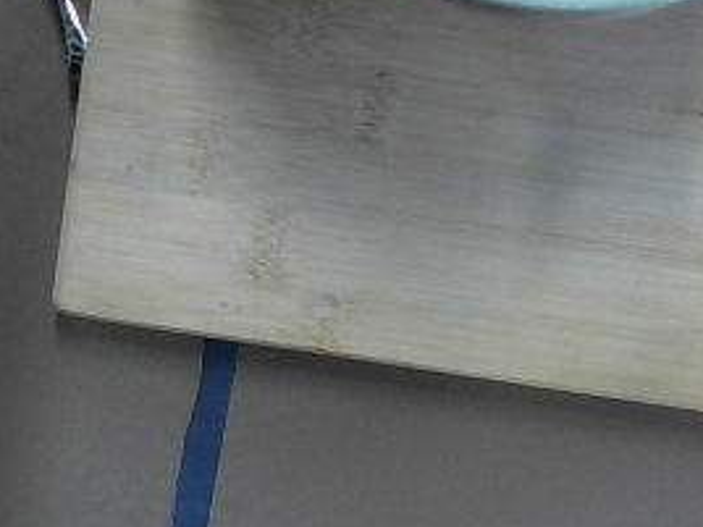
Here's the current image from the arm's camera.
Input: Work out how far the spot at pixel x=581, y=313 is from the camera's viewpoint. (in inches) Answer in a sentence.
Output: The z-distance from the camera to the spot at pixel x=581, y=313 is 12.2 inches.
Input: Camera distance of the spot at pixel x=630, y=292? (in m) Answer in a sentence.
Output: The camera is separated from the spot at pixel x=630, y=292 by 0.312 meters.
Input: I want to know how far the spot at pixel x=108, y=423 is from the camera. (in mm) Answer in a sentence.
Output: The spot at pixel x=108, y=423 lies at roughly 314 millimeters from the camera.
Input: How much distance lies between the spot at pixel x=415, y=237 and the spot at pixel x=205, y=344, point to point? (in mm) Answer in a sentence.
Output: The spot at pixel x=415, y=237 and the spot at pixel x=205, y=344 are 61 millimeters apart.
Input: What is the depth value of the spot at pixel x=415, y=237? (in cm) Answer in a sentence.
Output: The spot at pixel x=415, y=237 is at a depth of 30.4 centimeters.
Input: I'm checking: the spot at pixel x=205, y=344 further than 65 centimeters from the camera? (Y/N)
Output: N
